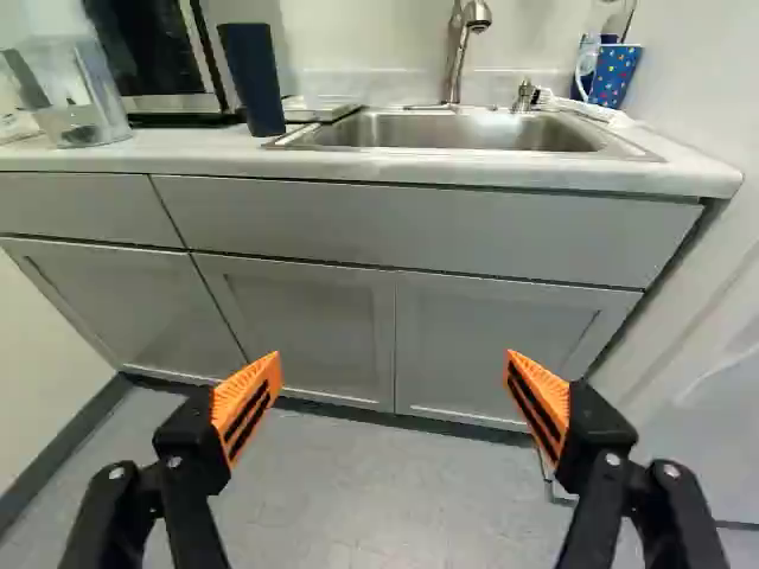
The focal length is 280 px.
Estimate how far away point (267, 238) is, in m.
0.565
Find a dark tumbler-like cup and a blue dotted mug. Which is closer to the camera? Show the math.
Dark tumbler-like cup: pixel (252, 80), depth: about 49.9 cm
Blue dotted mug: pixel (613, 77), depth: about 64.3 cm
Depths: 49.9 < 64.3
Answer: dark tumbler-like cup
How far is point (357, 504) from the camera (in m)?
0.840
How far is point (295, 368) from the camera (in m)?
0.837
